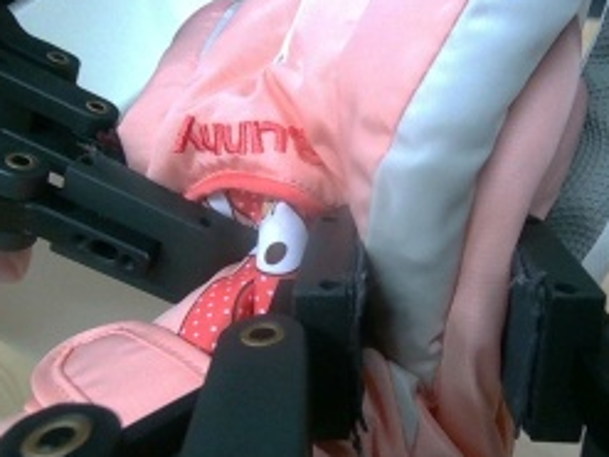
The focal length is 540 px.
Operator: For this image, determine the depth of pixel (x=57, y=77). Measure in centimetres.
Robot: 14.1 centimetres.
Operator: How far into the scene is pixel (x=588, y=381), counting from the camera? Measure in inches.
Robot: 2.7 inches.
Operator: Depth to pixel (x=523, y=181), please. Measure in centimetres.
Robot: 8.0 centimetres.
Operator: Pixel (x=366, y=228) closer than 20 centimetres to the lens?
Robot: Yes.
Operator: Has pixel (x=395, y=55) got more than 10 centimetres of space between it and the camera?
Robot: No.
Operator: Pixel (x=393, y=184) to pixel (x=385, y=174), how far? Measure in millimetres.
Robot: 2 millimetres.
